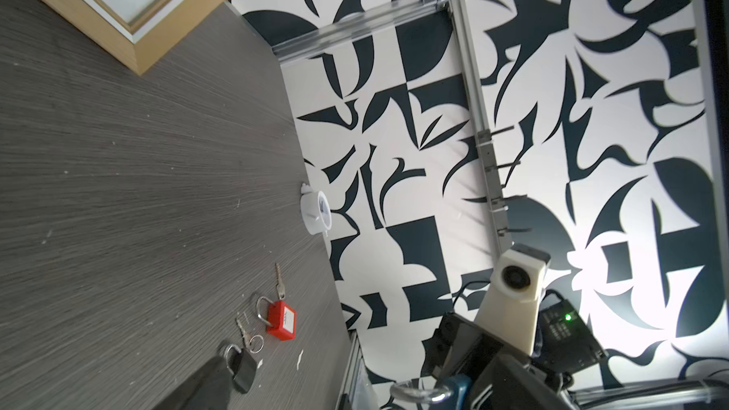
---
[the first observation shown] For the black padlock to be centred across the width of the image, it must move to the right.
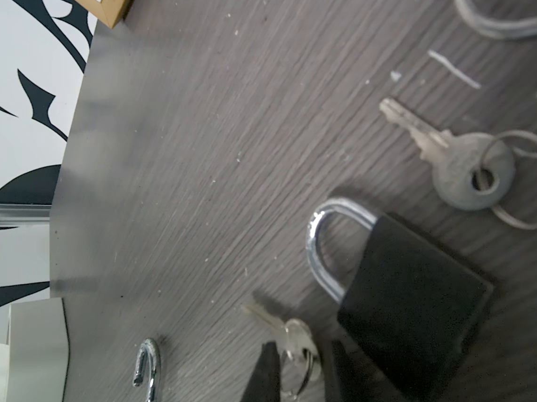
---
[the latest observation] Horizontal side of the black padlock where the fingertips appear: left
